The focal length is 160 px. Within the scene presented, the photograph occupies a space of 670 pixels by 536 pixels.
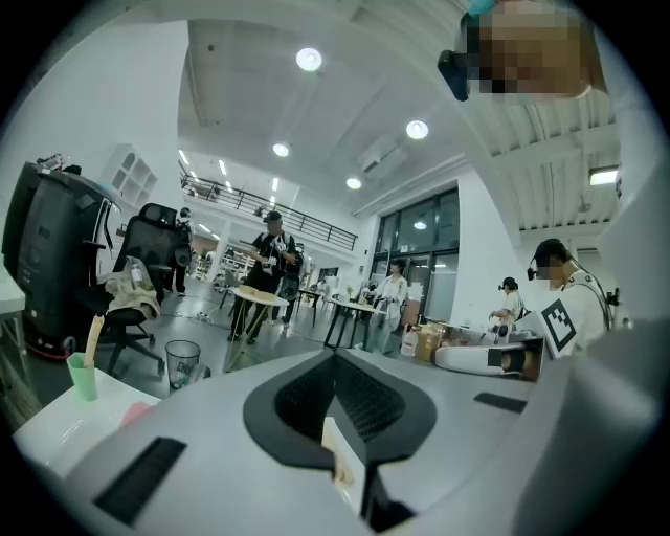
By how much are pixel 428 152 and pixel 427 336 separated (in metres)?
5.256

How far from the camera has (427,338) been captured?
2674mm

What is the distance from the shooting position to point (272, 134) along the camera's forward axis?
166.93 inches

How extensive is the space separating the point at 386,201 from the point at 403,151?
6.926 feet

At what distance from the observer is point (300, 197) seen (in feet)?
21.804

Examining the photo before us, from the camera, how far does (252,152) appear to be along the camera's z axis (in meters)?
4.875

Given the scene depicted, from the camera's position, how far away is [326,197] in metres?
7.173

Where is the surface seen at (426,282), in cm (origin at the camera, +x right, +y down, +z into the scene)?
(258.7, 37.1, 408.2)

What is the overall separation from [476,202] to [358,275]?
4.827 m

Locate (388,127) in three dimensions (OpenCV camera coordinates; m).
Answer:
(1.608, -4.215, 3.620)

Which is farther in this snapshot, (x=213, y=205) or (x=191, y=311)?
(x=213, y=205)

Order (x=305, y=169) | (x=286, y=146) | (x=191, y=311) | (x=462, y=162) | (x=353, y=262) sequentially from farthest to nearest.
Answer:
(x=353, y=262) → (x=305, y=169) → (x=286, y=146) → (x=462, y=162) → (x=191, y=311)

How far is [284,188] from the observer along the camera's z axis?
256.82 inches

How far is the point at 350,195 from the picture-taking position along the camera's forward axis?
6.911 m

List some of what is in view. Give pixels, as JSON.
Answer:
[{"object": "cup", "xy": [82, 375]}]

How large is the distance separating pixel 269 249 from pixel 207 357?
132.2cm

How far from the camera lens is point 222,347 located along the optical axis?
1.387 metres

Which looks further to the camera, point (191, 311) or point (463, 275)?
point (463, 275)
